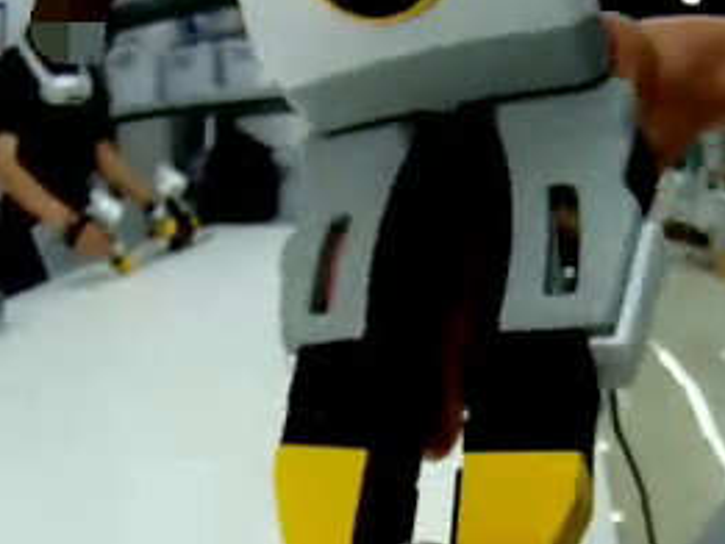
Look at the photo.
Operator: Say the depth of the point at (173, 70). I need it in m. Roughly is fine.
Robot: 2.54m
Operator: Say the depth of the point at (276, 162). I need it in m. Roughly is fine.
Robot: 2.39m
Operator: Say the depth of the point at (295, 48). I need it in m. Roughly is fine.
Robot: 0.12m
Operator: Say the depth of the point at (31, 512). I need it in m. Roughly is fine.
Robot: 0.43m
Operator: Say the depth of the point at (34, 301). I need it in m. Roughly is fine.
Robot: 1.15m
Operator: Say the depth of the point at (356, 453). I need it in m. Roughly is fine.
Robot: 0.10m
